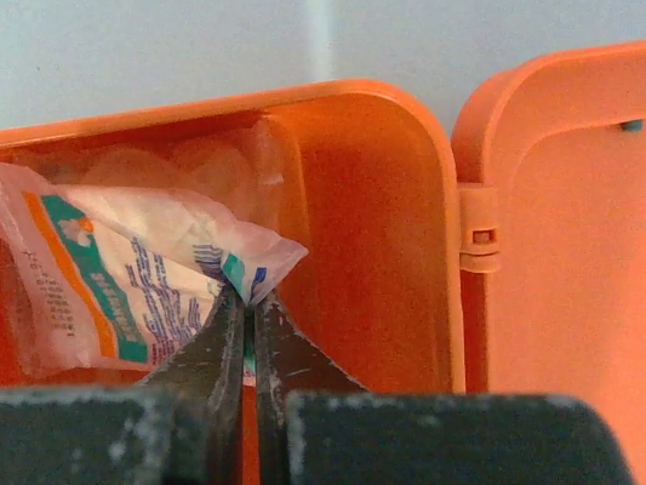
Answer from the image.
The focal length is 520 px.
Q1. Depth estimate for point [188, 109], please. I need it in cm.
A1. Roughly 10.0 centimetres.

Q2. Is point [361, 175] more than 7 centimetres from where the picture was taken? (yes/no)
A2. yes

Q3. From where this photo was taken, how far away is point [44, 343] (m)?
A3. 0.192 metres.

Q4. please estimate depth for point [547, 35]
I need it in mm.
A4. Somewhere near 255 millimetres.

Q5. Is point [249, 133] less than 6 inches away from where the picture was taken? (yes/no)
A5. no

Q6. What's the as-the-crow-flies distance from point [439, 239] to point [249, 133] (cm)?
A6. That's roughly 11.5 centimetres.

